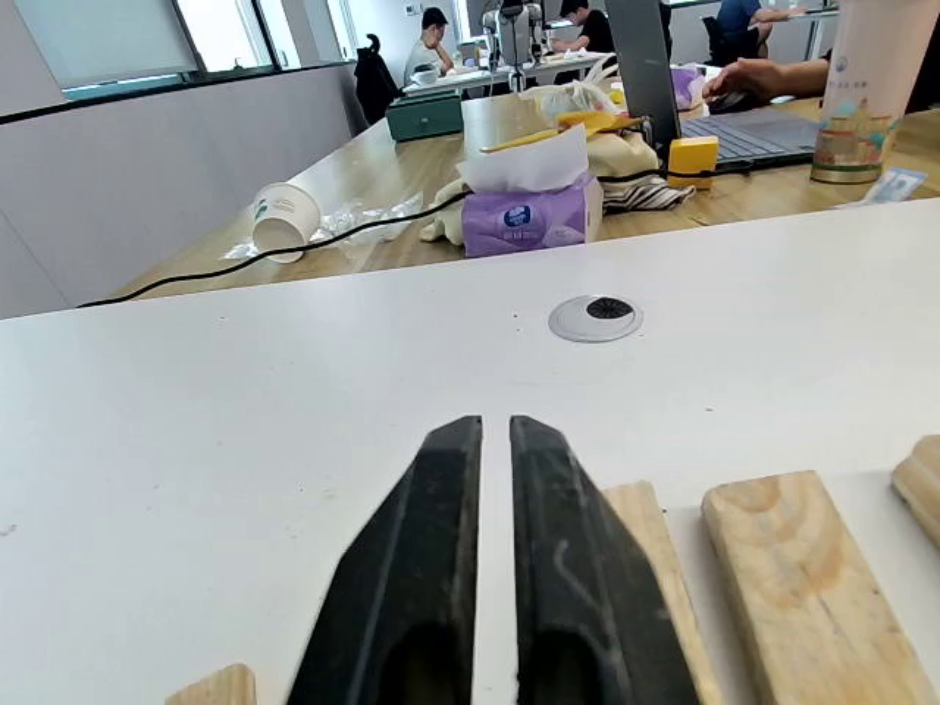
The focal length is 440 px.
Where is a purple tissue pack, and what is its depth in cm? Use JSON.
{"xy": [504, 223], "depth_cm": 39.5}
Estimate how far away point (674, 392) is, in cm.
22.1
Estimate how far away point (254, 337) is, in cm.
33.9
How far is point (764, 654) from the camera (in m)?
0.119
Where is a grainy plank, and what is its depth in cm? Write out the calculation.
Pixel: (827, 642)
Endpoints: (739, 622), (874, 580)
Apparent size = √((874 − 739)² + (622 − 580)²) = 141 px
True size ≈ 4.1 cm
Depth = focal length × true size / apparent size = 440 × 4.1 / 141 = 12.8 cm
